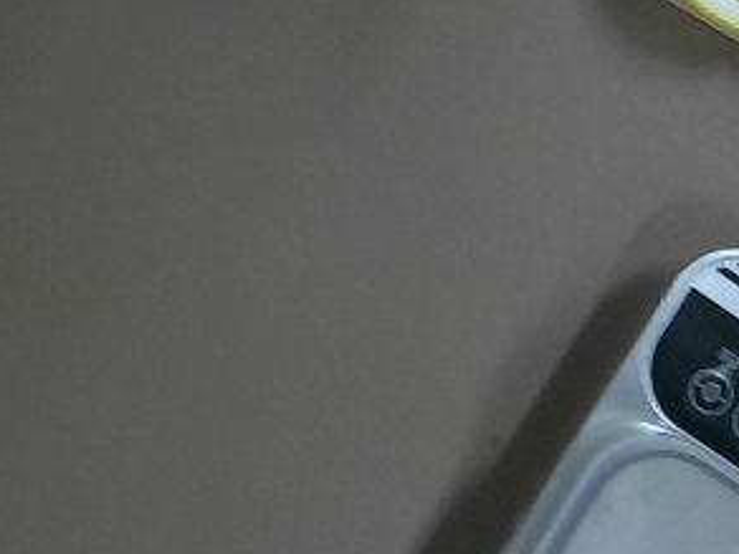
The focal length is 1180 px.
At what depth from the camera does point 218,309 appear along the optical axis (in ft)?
1.10

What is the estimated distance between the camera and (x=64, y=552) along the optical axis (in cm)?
33.1

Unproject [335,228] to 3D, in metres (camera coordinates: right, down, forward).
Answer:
(-0.010, -0.014, 0.339)

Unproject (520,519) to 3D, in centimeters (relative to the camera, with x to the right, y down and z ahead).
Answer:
(4.3, 7.0, 34.5)

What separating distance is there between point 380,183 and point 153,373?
0.279ft

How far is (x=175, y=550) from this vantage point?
1.098 feet

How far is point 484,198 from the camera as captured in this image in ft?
1.13

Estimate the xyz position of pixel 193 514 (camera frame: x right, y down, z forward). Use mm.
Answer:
(-50, 68, 335)

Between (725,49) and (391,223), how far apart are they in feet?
0.37

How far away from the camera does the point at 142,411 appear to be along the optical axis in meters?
0.33

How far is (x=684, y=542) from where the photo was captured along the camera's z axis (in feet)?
1.09

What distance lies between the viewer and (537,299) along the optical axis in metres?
0.35

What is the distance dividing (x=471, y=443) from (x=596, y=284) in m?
0.06

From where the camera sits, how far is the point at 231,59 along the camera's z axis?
0.34 metres

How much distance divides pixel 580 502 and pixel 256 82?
0.15 m

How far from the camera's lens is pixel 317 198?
33.8 centimetres

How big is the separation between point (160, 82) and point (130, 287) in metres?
0.06

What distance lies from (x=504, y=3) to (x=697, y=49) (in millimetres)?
59
